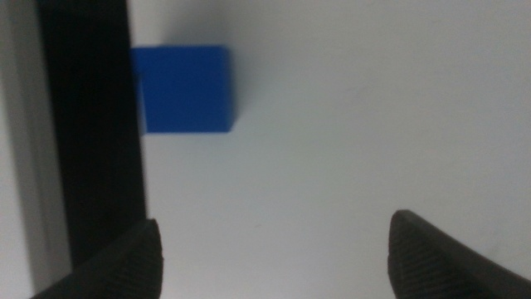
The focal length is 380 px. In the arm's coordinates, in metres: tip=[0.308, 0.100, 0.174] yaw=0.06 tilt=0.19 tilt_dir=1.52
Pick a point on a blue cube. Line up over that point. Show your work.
Blue cube: at (184, 88)
Spot straight below the gripper: (267, 154)
Gap right in the image ≈ -0.045 m
Gap up in the image ≈ 0.050 m
Image right, in the arm's axes = (cos(yaw), sin(yaw)) = (cos(0.06), sin(0.06)) = (0.998, 0.060)
Image up, in the arm's axes = (-sin(yaw), cos(yaw)) = (-0.060, 0.998)
Move = gap right × image right + gap up × image up = -0.045 × (0.998, 0.060) + 0.050 × (-0.060, 0.998) = (-0.048, 0.047) m
Goal = tip + move = (0.308, 0.100) + (-0.048, 0.047) = (0.260, 0.147) m
Distance to move = √((-0.048)² + 0.047²) = 0.067 m
Lined up already (within 0.02 m)? 0.067 ≥ 0.02, so no
